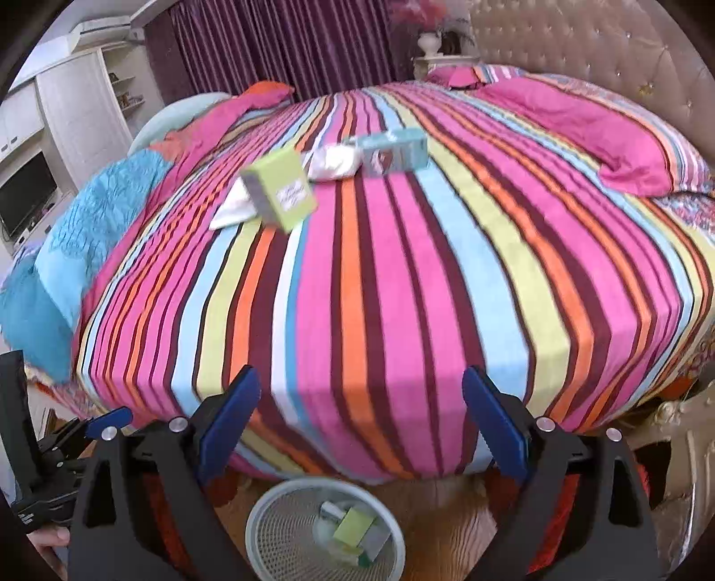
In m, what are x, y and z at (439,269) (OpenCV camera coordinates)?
(0.061, -0.019, 0.212)

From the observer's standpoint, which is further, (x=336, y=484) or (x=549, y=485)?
(x=336, y=484)

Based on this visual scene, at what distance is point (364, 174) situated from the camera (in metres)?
0.352

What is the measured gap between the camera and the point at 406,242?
0.240 metres

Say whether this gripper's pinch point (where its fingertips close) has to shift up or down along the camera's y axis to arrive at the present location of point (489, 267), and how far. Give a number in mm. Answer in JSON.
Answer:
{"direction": "up", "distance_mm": 57}

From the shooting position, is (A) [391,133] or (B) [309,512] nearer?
(A) [391,133]

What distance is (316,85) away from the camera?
216.1 centimetres

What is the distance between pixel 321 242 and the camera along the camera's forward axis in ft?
0.875

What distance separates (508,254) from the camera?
0.206 meters

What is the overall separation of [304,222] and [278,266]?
7.2 centimetres

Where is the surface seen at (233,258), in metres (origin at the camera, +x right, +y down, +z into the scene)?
(-0.147, -0.039, 0.286)

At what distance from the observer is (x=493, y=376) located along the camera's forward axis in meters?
0.162

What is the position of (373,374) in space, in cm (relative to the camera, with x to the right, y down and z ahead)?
(0.7, 5.4, 17.6)

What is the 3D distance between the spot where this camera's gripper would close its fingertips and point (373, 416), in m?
0.072

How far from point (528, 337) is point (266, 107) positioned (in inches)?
52.31

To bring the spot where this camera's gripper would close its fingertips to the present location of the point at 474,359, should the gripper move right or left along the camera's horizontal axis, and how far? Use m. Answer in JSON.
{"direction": "right", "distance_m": 0.073}

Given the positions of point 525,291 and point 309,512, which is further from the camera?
point 309,512

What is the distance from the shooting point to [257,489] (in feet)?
1.686

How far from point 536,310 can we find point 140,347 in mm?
396

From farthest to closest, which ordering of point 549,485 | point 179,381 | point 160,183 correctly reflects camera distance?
1. point 160,183
2. point 179,381
3. point 549,485

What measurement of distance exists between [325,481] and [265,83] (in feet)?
5.478

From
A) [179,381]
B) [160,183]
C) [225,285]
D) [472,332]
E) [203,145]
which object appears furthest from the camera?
[203,145]

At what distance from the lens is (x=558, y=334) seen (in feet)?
0.521

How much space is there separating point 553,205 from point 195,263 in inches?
17.08

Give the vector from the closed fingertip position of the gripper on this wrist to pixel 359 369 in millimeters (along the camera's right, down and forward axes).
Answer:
(-3, 15, 50)

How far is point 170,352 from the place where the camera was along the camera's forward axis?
223 mm

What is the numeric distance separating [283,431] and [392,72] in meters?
2.999
